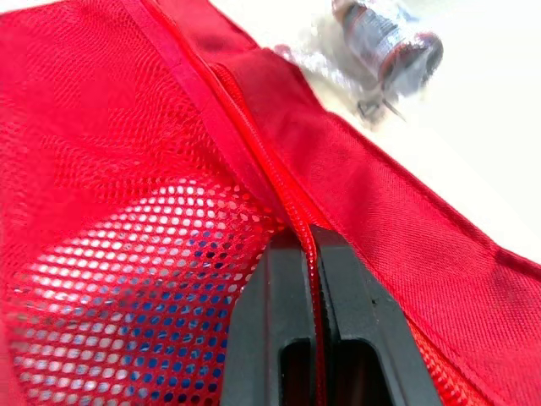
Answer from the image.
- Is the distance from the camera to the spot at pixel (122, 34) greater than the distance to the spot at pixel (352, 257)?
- yes
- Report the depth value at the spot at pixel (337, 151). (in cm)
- ~13.5 cm
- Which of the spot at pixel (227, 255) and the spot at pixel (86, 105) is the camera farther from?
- the spot at pixel (86, 105)
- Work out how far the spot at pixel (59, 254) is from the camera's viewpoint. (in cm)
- ~10.8 cm
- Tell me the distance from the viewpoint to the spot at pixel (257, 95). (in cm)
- ~14.2 cm
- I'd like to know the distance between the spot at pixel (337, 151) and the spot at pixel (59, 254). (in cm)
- ~10.8 cm
